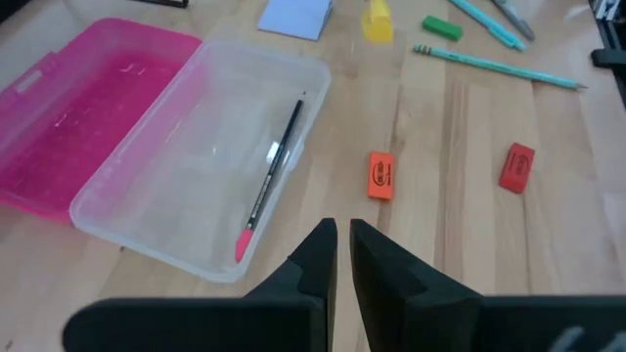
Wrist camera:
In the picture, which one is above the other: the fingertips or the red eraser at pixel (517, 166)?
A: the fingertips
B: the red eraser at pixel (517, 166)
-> B
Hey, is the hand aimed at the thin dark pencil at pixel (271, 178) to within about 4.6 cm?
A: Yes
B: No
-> B
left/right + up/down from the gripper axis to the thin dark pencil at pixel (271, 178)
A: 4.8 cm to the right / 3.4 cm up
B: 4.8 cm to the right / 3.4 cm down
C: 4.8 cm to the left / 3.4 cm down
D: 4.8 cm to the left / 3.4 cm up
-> C
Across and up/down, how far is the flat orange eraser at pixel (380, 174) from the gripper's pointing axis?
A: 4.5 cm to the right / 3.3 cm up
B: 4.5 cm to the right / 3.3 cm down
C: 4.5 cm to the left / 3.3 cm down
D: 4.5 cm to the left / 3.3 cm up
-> B
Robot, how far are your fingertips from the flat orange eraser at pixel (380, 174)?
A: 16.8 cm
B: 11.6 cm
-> A
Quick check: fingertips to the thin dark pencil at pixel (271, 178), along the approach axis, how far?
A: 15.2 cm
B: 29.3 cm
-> A
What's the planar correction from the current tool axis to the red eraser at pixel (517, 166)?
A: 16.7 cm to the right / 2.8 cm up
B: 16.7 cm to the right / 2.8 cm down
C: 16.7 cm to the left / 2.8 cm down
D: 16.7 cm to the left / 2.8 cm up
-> B
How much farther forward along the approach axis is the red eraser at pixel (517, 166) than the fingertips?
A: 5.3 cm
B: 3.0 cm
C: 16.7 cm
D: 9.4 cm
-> C
